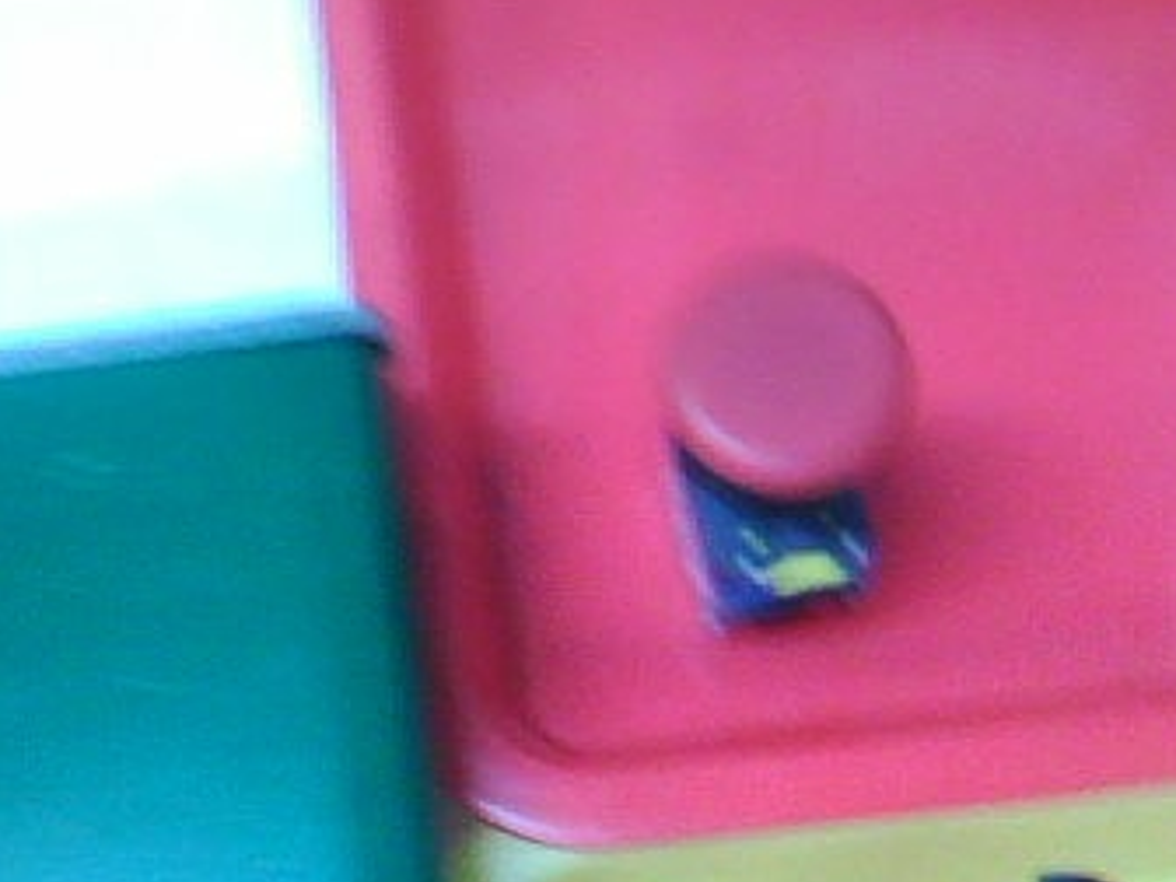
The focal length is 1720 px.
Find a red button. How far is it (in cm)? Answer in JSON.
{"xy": [789, 365], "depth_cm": 26.6}
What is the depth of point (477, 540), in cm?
33.4
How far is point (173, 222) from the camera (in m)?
0.374
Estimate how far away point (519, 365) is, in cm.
35.7
